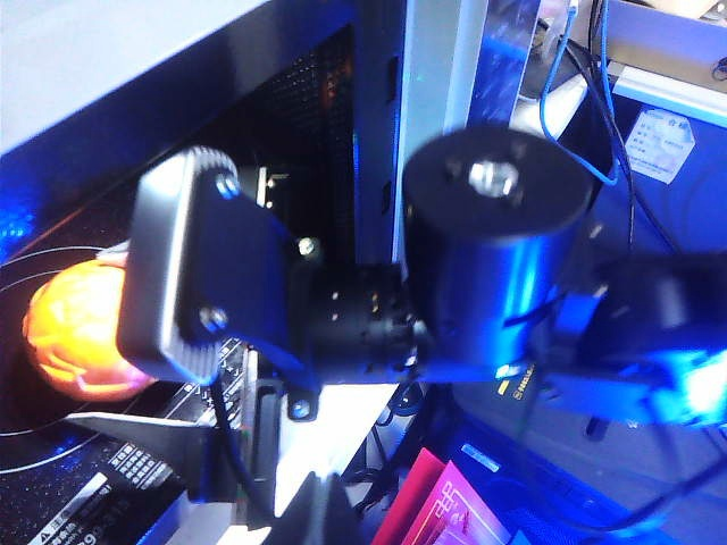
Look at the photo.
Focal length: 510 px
From the lens, the spot at pixel 503,525 is about 0.626 m away.
From the lens, the grey screwed plate at 199,267 is about 0.151 m away.
From the lens, the spot at pixel 227,98 is about 0.166 m away.
From the lens, the spot at pixel 180,261 is about 0.147 m away.
From the lens, the spot at pixel 337,395 is about 0.361 m away.
From the lens, the spot at pixel 115,496 is about 0.272 m away.
